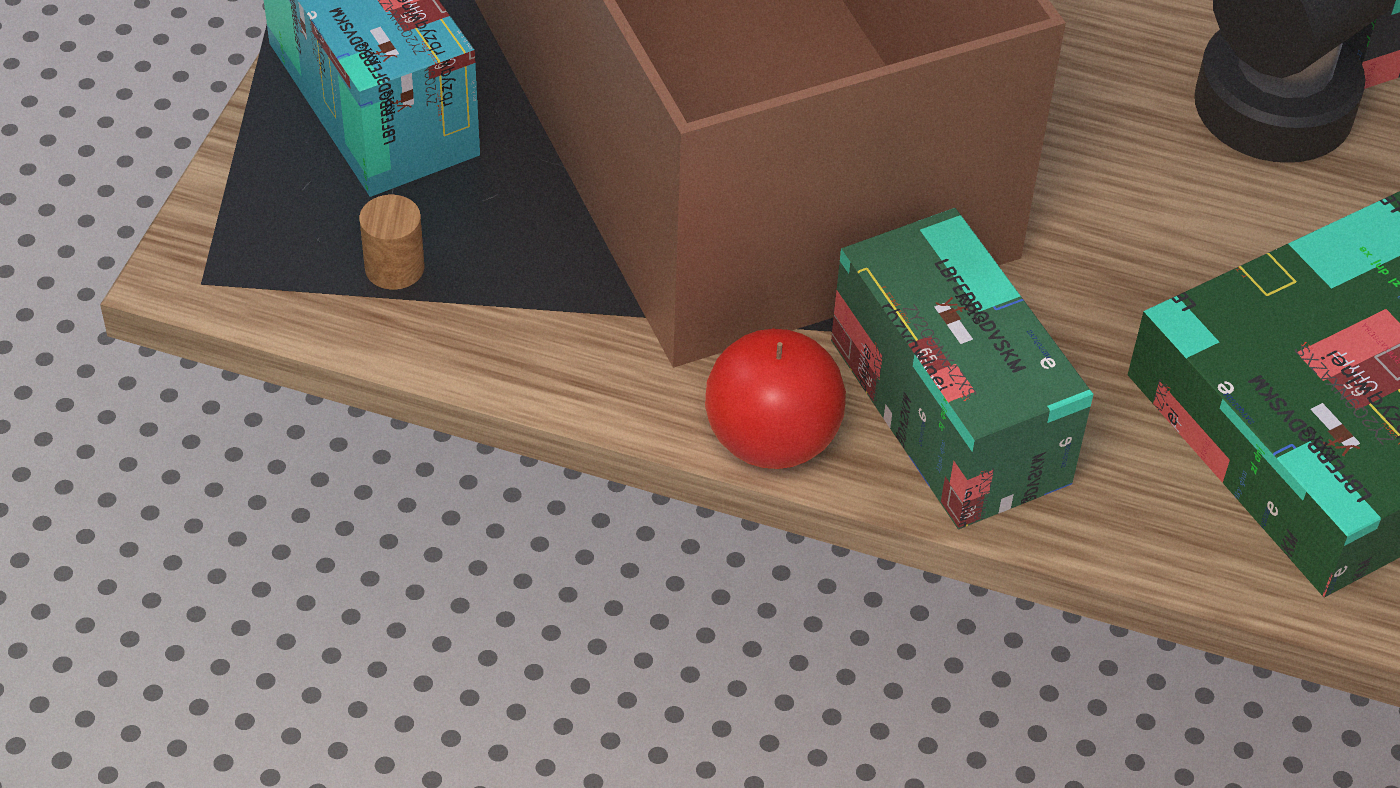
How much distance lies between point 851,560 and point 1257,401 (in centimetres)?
102.0

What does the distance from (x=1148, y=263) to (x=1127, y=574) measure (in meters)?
0.203

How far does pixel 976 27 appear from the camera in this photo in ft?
4.393

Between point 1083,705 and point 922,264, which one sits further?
point 1083,705

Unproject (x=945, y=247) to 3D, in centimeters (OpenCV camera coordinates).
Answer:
(12.1, -7.2, 129.2)

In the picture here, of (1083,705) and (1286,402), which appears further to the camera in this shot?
(1083,705)

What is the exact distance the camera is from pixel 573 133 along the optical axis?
1.380 m

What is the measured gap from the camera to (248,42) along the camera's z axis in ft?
8.656

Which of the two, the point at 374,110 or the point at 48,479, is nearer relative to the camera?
the point at 374,110

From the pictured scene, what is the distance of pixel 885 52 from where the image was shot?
1.464 metres

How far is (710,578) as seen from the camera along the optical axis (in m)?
2.249

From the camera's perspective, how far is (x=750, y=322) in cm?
133.1

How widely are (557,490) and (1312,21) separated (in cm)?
108.5

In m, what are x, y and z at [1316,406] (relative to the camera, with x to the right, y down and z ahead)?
(0.297, 0.006, 1.264)

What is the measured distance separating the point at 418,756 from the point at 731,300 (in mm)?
922

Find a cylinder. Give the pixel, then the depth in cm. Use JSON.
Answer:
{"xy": [392, 241], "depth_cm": 133.1}

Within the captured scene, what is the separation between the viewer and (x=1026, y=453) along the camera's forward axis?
125.0 cm

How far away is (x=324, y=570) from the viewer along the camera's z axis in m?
2.242
